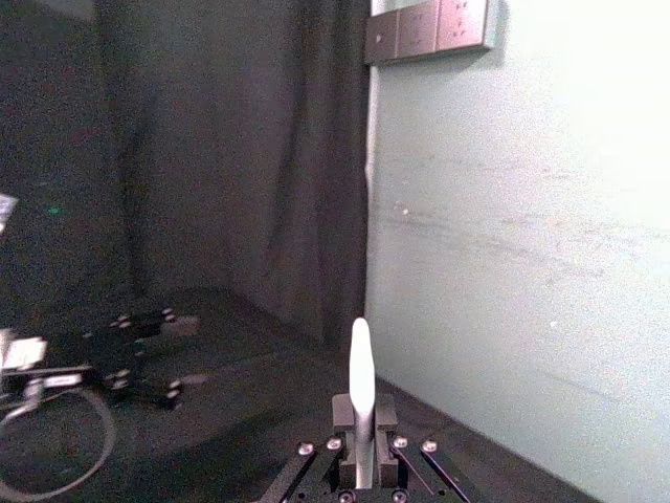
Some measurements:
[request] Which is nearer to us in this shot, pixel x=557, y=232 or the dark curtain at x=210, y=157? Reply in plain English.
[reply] That's pixel x=557, y=232.
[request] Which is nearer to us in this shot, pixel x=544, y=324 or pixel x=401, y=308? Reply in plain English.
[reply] That's pixel x=544, y=324.
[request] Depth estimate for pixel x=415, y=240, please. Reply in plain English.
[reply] Roughly 86.8 cm from the viewpoint.
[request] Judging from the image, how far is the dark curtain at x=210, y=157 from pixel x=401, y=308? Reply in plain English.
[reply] I'd say 51.4 cm.
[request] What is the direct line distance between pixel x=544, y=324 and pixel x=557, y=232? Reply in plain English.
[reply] 15.8 cm or so.
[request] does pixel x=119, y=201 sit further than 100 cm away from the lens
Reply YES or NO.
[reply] NO
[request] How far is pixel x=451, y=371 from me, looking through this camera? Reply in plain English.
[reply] It's 84.4 cm away.
